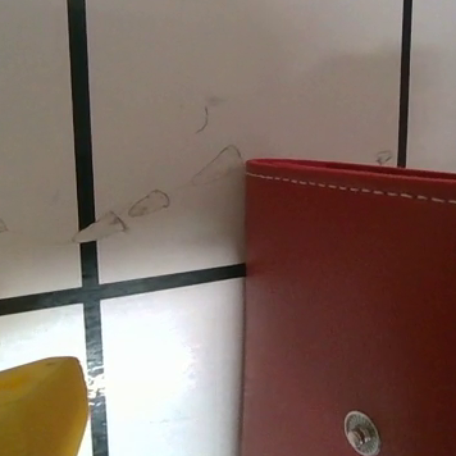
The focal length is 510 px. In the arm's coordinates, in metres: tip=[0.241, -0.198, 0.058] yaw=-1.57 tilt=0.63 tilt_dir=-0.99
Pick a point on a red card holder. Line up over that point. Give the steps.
Red card holder: at (382, 269)
Spot straight below the gripper: (184, 306)
Error right in the image ≈ 0.018 m
Error up in the image ≈ 0.021 m
Image right, in the arm's axes = (cos(yaw), sin(yaw)) = (cos(-1.57), sin(-1.57)) = (0.001, -1.000)
Image up, in the arm's axes = (-sin(yaw), cos(yaw)) = (1.000, 0.001)
Move = error right * image right + error up * image up = 0.018 * (0.001, -1.000) + 0.021 * (1.000, 0.001) = (0.021, -0.018) m
Goal = tip + move = (0.241, -0.198) + (0.021, -0.018) = (0.262, -0.216) m
Length of the move = sqrt(0.021^2 + (-0.018)^2) = 0.028 m
Lined up already (within 0.02 m)? 0.028 >= 0.02, so no
